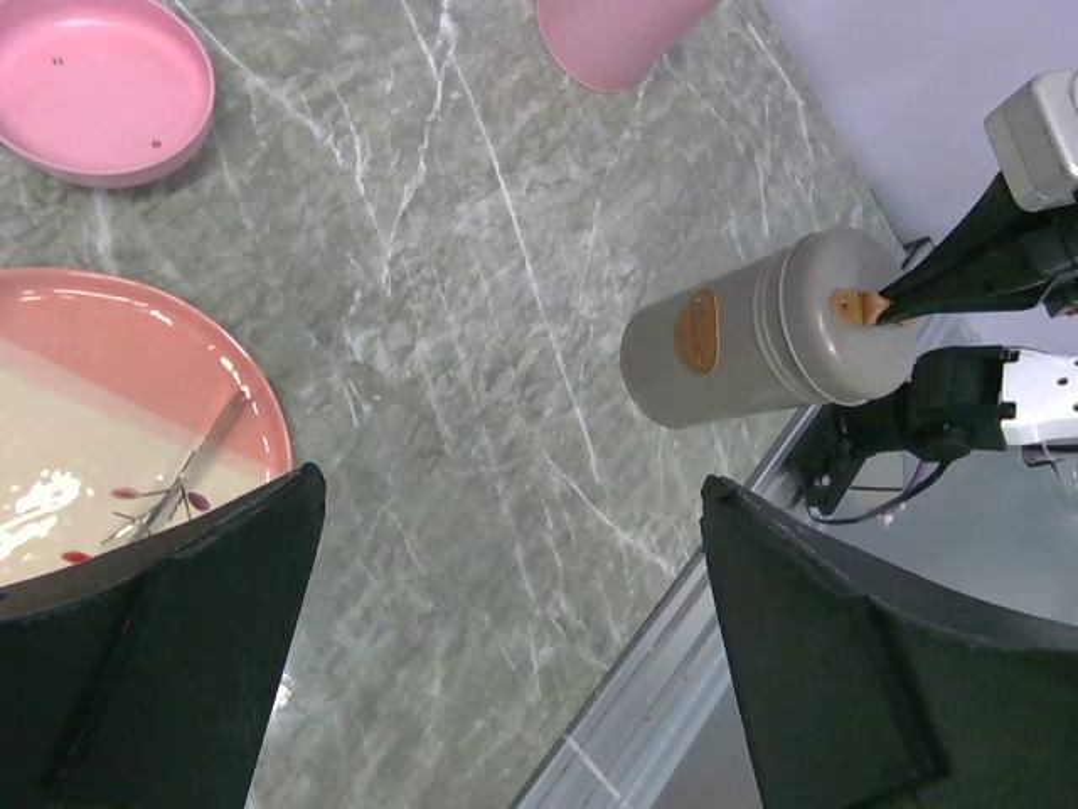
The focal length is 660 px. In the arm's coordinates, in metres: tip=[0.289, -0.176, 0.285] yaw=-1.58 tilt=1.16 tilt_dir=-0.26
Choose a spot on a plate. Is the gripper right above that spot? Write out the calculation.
Plate: at (118, 375)
Where the gripper would land: (297, 522)
Gap right in the image ≈ -0.098 m
Gap up in the image ≈ 0.073 m
Image right, in the arm's axes = (cos(yaw), sin(yaw)) = (cos(-1.58), sin(-1.58)) = (-0.009, -1.000)
Image up, in the arm's axes = (-sin(yaw), cos(yaw)) = (1.000, -0.009)
Move = gap right × image right + gap up × image up = -0.098 × (-0.009, -1.000) + 0.073 × (1.000, -0.009) = (0.074, 0.097) m
Target = tip + move = (0.289, -0.176) + (0.074, 0.097) = (0.363, -0.079) m
Distance to move = √(0.074² + 0.097²) = 0.122 m
Lined up (within 0.02 m)? 0.122 ≥ 0.02, so no
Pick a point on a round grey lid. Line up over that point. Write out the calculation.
Round grey lid: at (854, 363)
Where the gripper would land: (297, 522)
Gap right in the image ≈ 0.268 m
Gap up in the image ≈ 0.093 m
Image right, in the arm's axes = (cos(yaw), sin(yaw)) = (cos(-1.58), sin(-1.58)) = (-0.009, -1.000)
Image up, in the arm's axes = (-sin(yaw), cos(yaw)) = (1.000, -0.009)
Move = gap right × image right + gap up × image up = 0.268 × (-0.009, -1.000) + 0.093 × (1.000, -0.009) = (0.091, -0.269) m
Target = tip + move = (0.289, -0.176) + (0.091, -0.269) = (0.380, -0.445) m
Distance to move = √(0.091² + (-0.269)²) = 0.284 m
Lined up already (within 0.02 m)? 0.284 ≥ 0.02, so no
